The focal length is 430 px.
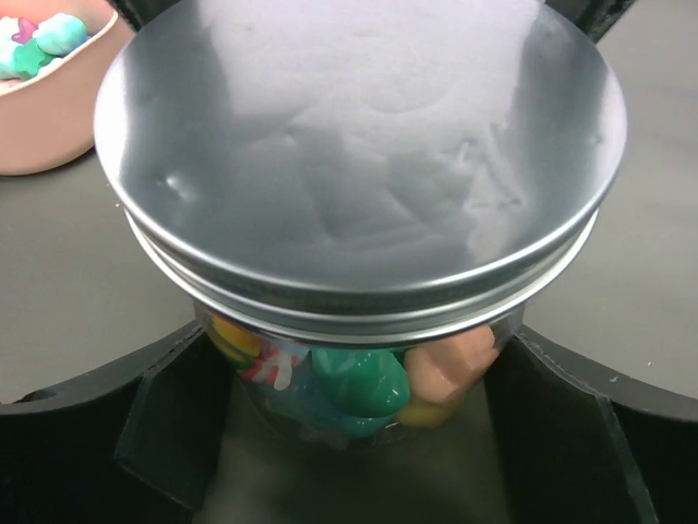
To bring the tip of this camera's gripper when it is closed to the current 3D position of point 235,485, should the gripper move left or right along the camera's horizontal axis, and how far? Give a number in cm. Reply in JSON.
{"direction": "left", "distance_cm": 3.2}

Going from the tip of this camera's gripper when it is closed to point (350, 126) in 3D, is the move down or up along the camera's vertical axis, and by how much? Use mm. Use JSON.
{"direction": "up", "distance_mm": 41}

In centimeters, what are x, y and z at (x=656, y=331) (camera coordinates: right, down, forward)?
(9.1, 2.1, 12.7)

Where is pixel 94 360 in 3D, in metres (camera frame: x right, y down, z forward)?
(-0.075, 0.028, 0.122)

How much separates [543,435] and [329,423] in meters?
0.048

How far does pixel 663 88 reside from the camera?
0.606ft

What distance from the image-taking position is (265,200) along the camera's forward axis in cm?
6.3

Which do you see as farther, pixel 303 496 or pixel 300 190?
pixel 303 496

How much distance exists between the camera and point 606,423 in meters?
0.069

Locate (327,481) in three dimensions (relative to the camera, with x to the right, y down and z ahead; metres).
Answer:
(-0.007, 0.057, 0.111)

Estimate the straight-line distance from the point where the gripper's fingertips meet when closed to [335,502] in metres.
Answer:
0.059

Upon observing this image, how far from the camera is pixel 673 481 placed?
5.7 centimetres

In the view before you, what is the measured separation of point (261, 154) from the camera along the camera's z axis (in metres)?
0.067

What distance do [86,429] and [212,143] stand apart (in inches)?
1.93

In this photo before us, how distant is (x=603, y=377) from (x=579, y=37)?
6.6 cm

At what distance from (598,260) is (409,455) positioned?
8.8 centimetres

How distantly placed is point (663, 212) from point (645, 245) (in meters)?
0.018

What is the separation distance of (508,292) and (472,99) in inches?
1.29

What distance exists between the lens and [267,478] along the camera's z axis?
110mm

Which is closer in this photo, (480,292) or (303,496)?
(480,292)

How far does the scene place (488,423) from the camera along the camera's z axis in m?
0.118

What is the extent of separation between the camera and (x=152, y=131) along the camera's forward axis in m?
0.068

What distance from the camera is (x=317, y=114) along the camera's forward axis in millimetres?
71

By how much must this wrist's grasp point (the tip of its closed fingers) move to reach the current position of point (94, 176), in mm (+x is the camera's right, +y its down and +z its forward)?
(-103, -53, 16)
